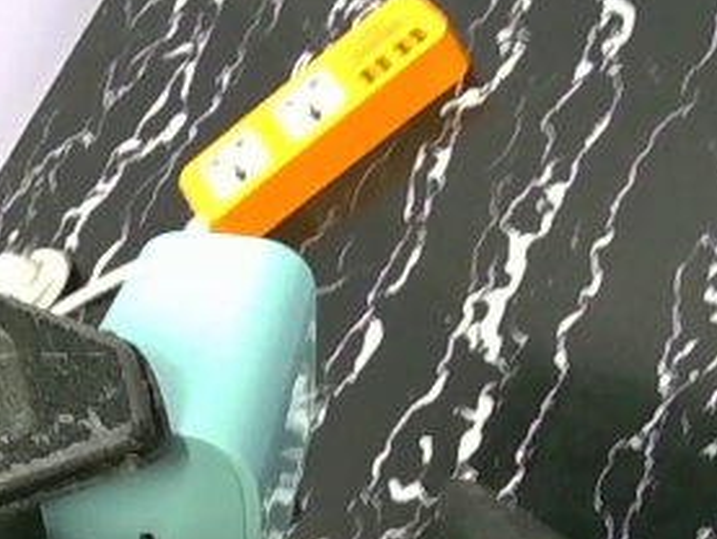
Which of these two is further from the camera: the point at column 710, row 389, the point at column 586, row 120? That would be the point at column 586, row 120.
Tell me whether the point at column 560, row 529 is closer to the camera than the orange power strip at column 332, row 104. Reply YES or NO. YES
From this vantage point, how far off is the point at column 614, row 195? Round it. I'd say 47 centimetres.
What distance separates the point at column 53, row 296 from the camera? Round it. The camera is 58 centimetres from the point at column 53, row 296.
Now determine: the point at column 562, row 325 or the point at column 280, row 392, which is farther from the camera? It would be the point at column 562, row 325.
